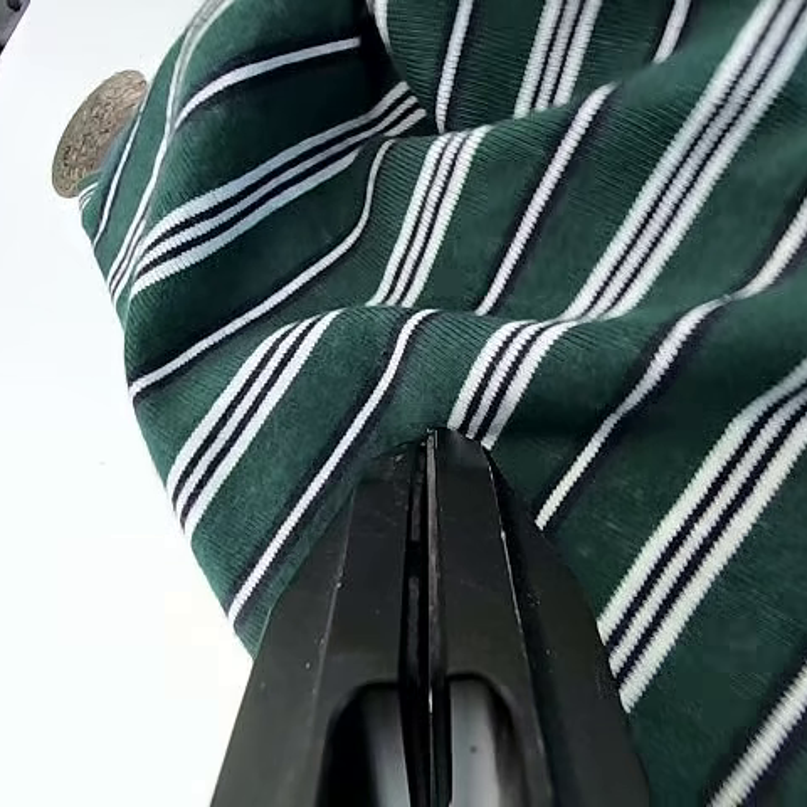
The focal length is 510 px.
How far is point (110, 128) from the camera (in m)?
0.23
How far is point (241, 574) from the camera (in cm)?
10.5
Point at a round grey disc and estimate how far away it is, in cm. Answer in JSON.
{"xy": [94, 130], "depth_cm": 23.7}
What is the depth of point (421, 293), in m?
0.12
